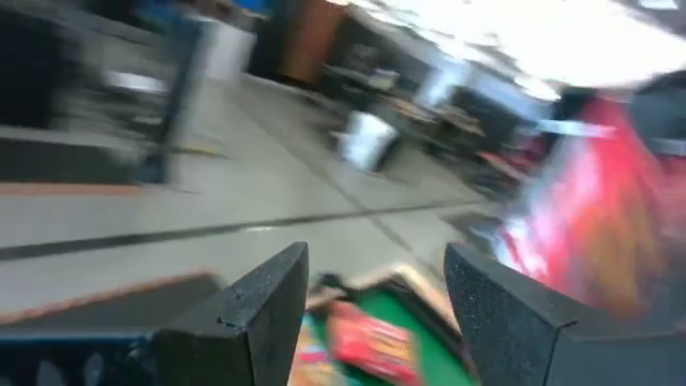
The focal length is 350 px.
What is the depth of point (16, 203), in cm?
153.7
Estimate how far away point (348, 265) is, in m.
2.404
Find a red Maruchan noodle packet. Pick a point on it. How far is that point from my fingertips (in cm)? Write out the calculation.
Where the fingertips would meet: at (378, 257), depth ≈ 11.0 cm
Red Maruchan noodle packet: at (372, 344), depth ≈ 52.3 cm
Forward = object depth - fingertip depth = 52.3 - 11.0 = 41.3 cm
Right of the fingertips ≈ 3.0 cm
Down from the fingertips ≈ 20.5 cm
Total distance = sqrt(forward^2 + right^2 + down^2) = sqrt(41.3^2 + 3.0^2 + 20.5^2) = 46.2 cm
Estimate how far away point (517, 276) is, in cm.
8.0
